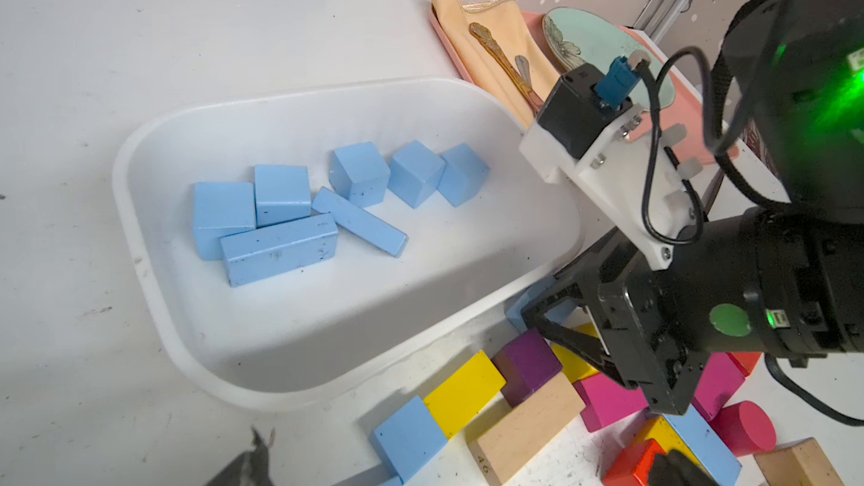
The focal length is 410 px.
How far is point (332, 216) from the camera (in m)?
0.253
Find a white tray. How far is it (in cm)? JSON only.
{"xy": [277, 343], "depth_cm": 22.4}
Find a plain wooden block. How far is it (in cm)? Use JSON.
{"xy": [799, 471], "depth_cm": 26.8}
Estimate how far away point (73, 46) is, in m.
0.286
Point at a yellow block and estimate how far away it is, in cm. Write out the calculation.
Location: (454, 403)
Edges: (436, 420), (496, 368)
Span in pixels = sqrt((496 - 436)^2 + (420 - 368)^2) = 79 px
Real span ≈ 4.6 cm
Distance = focal length * real span / span in pixels = 410 * 4.6 / 79 = 23.9 cm
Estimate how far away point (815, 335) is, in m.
0.149
